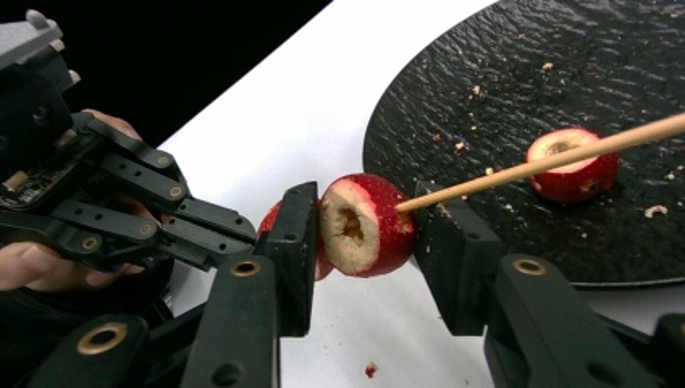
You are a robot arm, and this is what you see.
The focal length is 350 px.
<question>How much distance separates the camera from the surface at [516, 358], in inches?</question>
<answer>about 2.4 in</answer>
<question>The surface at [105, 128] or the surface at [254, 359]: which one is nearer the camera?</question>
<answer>the surface at [254, 359]</answer>
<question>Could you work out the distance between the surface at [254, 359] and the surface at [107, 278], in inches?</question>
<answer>about 8.0 in</answer>
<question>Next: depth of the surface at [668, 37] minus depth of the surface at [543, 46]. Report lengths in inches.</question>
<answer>about -1.5 in</answer>
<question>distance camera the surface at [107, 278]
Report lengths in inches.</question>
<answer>about 8.0 in</answer>
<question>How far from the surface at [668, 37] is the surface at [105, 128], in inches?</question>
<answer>about 10.9 in</answer>
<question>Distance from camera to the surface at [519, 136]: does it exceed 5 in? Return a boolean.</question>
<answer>true</answer>
